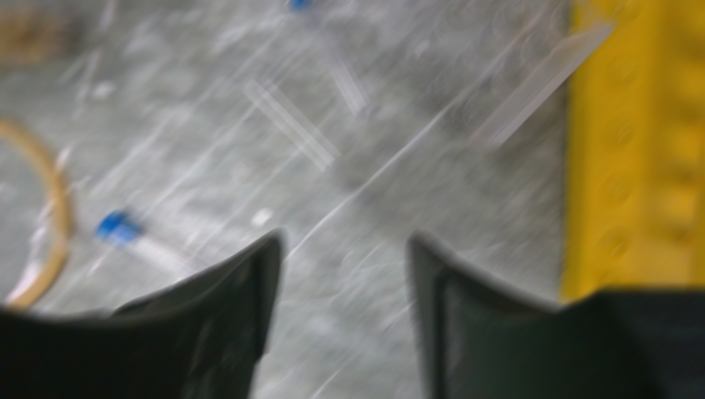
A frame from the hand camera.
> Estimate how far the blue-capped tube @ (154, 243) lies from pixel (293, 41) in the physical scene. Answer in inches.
5.6 inches
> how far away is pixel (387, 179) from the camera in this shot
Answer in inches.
Close to 8.2 inches.
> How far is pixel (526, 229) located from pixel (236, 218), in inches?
About 6.8 inches, straight-line.
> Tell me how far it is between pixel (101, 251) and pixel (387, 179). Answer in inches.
6.9 inches
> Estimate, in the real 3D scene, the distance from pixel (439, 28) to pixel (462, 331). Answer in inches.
About 6.7 inches apart.
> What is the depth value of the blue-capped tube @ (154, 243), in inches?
Depth: 8.4 inches.
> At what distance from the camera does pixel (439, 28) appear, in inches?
7.7 inches.
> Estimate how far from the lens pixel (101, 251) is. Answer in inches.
It's about 8.4 inches away.
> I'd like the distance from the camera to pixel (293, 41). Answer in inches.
7.7 inches.
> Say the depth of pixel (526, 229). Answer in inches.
About 8.5 inches from the camera.
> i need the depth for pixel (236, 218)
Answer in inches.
Maybe 8.3 inches.
